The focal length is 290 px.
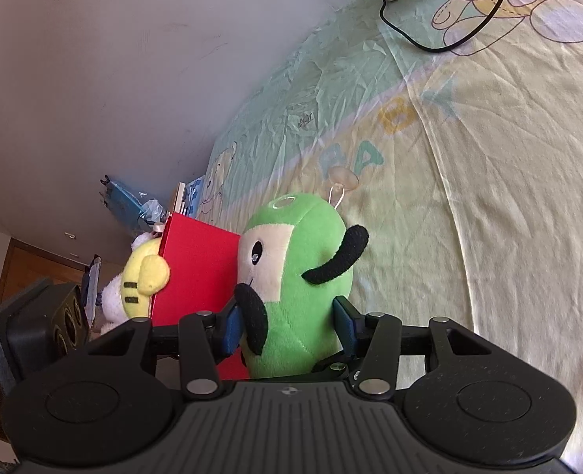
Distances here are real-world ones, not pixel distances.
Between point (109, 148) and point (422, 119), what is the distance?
3.018 feet

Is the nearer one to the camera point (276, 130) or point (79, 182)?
point (276, 130)

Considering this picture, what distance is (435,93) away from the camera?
203 millimetres

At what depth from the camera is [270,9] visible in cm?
41.3

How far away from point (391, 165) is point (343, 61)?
0.671ft

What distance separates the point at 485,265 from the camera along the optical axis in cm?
14.5

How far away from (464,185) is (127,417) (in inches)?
8.07

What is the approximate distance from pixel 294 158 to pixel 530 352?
1.078 ft

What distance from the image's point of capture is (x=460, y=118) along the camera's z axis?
0.18m

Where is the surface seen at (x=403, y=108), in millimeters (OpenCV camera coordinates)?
(100, -113, 231)

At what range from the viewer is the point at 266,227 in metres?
0.15

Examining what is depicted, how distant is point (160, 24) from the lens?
1.398ft

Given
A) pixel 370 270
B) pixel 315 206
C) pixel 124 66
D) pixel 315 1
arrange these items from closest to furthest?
pixel 315 206
pixel 370 270
pixel 315 1
pixel 124 66

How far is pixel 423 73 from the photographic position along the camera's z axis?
0.719ft

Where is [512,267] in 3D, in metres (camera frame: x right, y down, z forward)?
(0.123, 0.018, 0.129)

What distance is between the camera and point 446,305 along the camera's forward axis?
0.16m

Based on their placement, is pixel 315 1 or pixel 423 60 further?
pixel 315 1

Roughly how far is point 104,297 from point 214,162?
1.507ft

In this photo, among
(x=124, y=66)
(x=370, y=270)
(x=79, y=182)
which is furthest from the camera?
(x=79, y=182)

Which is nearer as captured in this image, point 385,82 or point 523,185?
point 523,185

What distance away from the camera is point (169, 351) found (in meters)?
0.08

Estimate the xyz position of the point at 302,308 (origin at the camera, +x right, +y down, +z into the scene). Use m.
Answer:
(0.005, 0.032, 0.130)

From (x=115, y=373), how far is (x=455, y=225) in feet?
0.62
